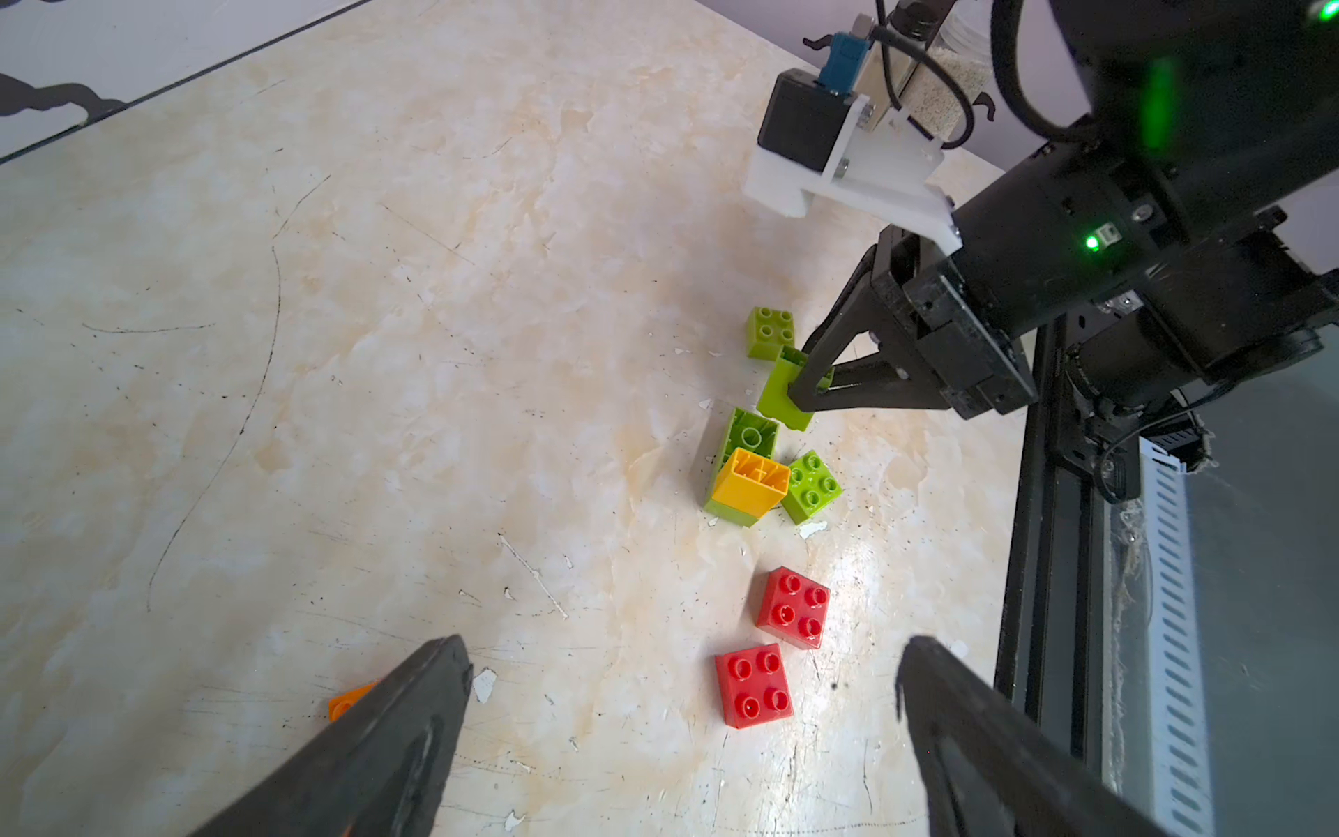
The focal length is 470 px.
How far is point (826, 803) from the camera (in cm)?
24.0
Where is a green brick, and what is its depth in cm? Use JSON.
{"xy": [778, 408], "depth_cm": 27.2}
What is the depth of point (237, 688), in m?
0.214
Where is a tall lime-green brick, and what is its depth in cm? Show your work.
Pixel: (816, 489)
Endpoints: (781, 504), (829, 470)
Span in pixels = √((829 - 781)² + (504 - 470)²) = 59 px
Physical span ≈ 3.7 cm
Distance from the camera = focal length · physical span / span in pixels = 470 · 3.7 / 59 = 29.5 cm
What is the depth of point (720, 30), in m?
0.561
